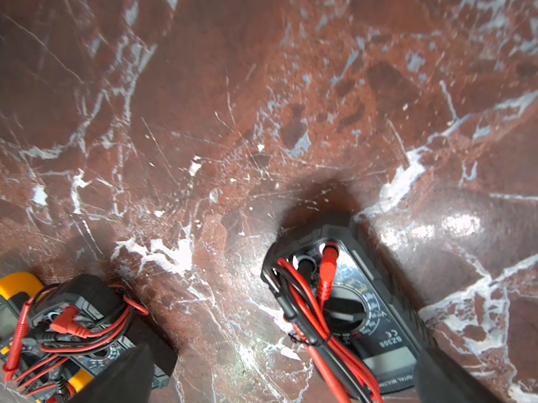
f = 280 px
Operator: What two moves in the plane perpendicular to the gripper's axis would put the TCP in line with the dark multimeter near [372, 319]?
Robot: 5.3cm right; 4.6cm down
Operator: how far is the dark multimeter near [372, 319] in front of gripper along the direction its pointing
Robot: About 5.7cm
